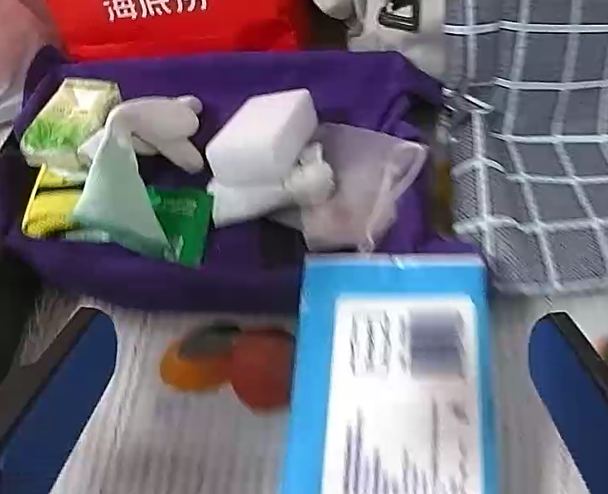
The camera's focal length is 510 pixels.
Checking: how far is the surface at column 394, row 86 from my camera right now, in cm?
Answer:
35.3 cm
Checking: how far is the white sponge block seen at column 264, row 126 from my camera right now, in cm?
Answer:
32.7 cm
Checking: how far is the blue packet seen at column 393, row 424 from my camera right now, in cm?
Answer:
20.3 cm
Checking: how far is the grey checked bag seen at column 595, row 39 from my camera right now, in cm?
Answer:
28.9 cm
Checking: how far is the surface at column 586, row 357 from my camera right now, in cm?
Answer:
9.1 cm
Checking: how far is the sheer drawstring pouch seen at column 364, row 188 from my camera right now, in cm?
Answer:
32.1 cm
